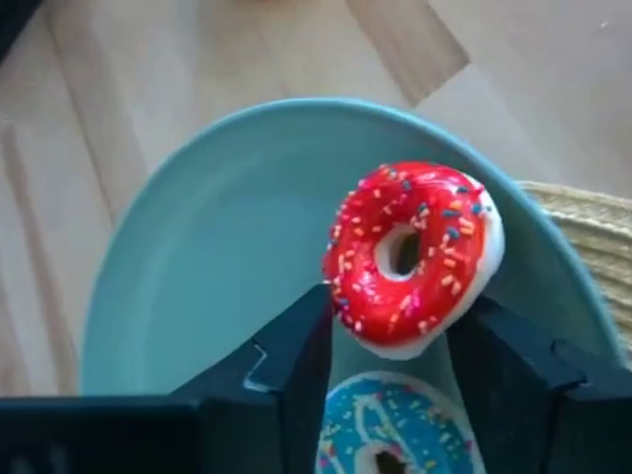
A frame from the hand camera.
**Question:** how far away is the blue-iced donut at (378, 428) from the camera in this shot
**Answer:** 10.4 centimetres

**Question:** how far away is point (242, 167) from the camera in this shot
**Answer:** 15.0 centimetres

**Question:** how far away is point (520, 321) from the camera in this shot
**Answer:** 7.9 centimetres

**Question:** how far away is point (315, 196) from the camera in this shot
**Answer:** 14.0 centimetres

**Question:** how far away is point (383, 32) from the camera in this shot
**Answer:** 13.9 centimetres

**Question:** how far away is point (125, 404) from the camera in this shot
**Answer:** 3.5 centimetres

